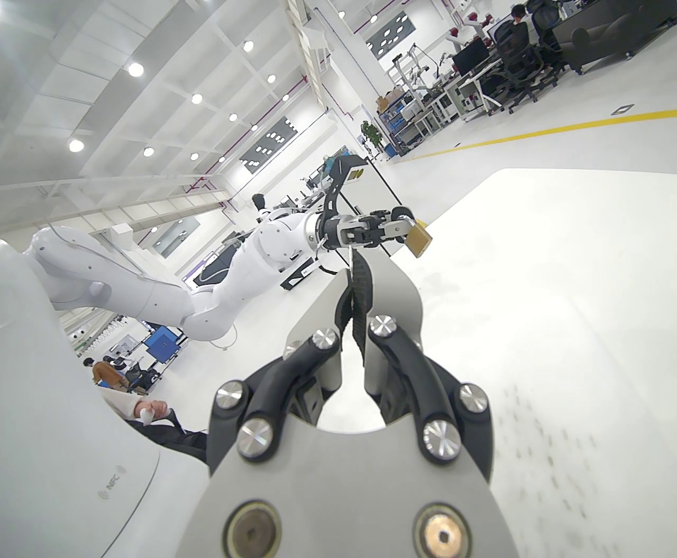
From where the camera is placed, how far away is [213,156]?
20.459ft

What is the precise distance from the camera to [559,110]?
255.9 centimetres

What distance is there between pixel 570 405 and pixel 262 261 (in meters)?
0.457

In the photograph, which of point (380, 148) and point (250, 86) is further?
point (380, 148)

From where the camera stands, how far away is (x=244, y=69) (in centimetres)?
479.1

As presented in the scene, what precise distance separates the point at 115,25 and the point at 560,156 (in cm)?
467.8

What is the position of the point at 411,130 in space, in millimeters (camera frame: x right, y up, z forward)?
(1728, 3359, 6125)

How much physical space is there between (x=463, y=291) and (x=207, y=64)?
218.61 inches

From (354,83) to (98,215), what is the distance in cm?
599.2

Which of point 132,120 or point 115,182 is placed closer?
point 132,120

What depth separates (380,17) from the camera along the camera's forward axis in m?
5.810

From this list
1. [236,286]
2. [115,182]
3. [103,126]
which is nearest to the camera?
[236,286]

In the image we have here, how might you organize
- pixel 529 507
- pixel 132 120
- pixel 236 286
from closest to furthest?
1. pixel 529 507
2. pixel 236 286
3. pixel 132 120

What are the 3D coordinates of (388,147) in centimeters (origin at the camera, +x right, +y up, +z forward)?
(122.5, 312.5, 651.2)

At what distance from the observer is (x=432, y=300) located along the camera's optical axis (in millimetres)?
439

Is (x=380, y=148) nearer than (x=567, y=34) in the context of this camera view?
No

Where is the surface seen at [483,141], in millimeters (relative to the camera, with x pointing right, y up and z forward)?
(2051, 1818, 3576)

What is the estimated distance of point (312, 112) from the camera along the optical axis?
250.79 inches

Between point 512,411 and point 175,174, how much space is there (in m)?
7.529

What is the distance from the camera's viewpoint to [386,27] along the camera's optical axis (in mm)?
5886

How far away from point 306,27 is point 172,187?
461.6 cm

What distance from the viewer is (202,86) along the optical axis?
4.387 meters

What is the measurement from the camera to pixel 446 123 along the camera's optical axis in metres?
6.143
